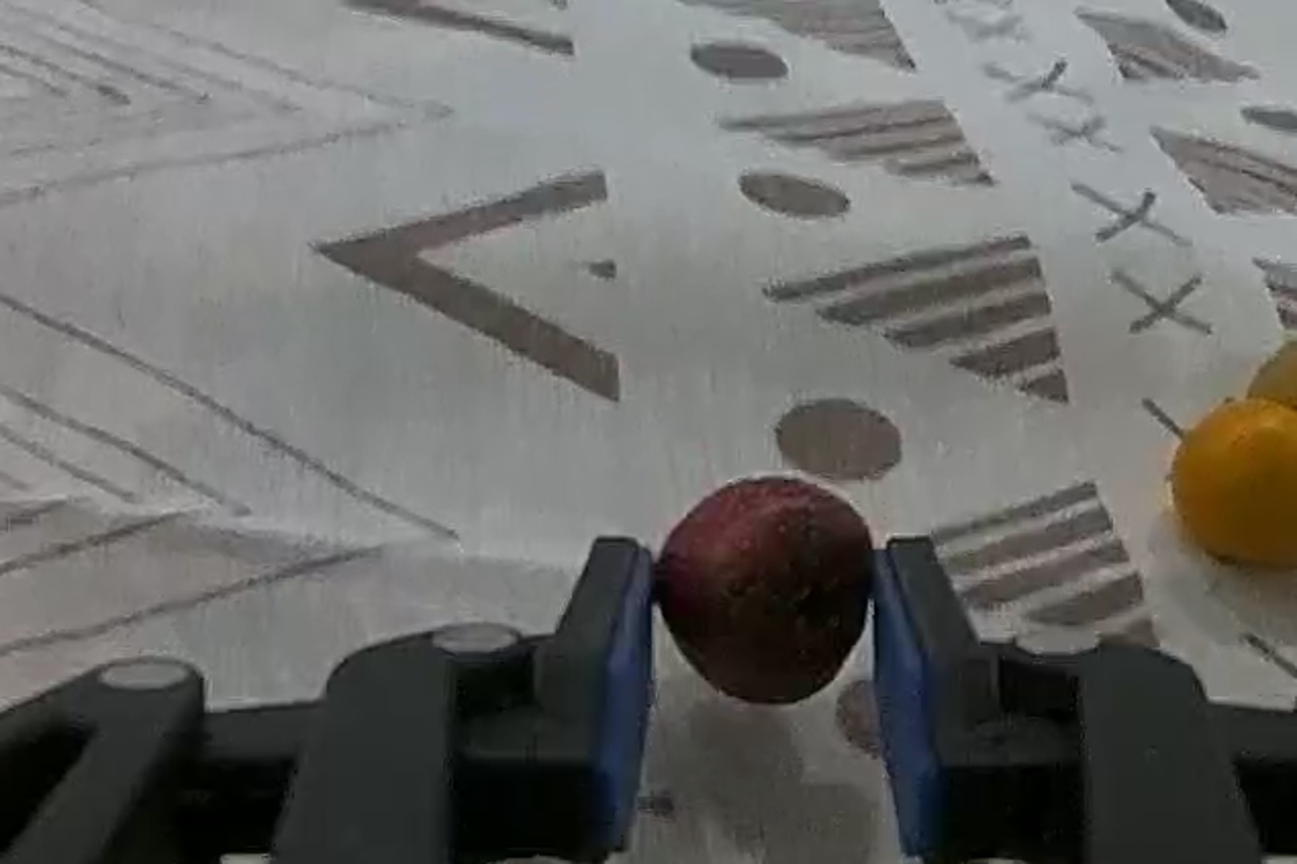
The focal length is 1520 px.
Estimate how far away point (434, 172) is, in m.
0.232
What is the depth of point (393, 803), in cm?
7.9
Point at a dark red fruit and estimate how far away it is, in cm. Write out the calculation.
Location: (766, 589)
Edge pixels: (708, 683), (821, 486)
Size in pixels = √((821 − 708)² + (683 − 486)²) = 227 px
Physical size ≈ 2.4 cm
Depth = focal length × physical size / size in pixels = 1520 × 2.4 / 227 = 16.1 cm
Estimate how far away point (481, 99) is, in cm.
25.5
